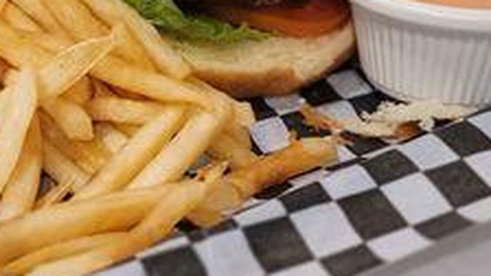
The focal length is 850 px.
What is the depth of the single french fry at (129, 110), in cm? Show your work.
Edge pixels: (88, 103), (159, 112)
True size ≈ 1.9 cm
Apparent size = sqrt((159 - 88)^2 + (112 - 103)^2) = 72 px
Distance from the camera = focal length * true size / apparent size = 850 * 1.9 / 72 = 22.4 cm
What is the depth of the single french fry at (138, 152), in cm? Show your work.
Edge pixels: (179, 107), (94, 196)
True size ≈ 3.1 cm
Apparent size = sqrt((179 - 94)^2 + (196 - 107)^2) = 123 px
Distance from the camera = focal length * true size / apparent size = 850 * 3.1 / 123 = 21.4 cm
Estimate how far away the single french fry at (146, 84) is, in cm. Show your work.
Edge pixels: (96, 65), (212, 107)
True size ≈ 3.2 cm
Apparent size = sqrt((212 - 96)^2 + (107 - 65)^2) = 123 px
Distance from the camera = focal length * true size / apparent size = 850 * 3.2 / 123 = 22.1 cm
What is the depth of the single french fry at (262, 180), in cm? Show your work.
Edge pixels: (187, 216), (338, 139)
True size ≈ 4.3 cm
Apparent size = sqrt((338 - 187)^2 + (216 - 139)^2) = 169 px
Distance from the camera = focal length * true size / apparent size = 850 * 4.3 / 169 = 21.6 cm
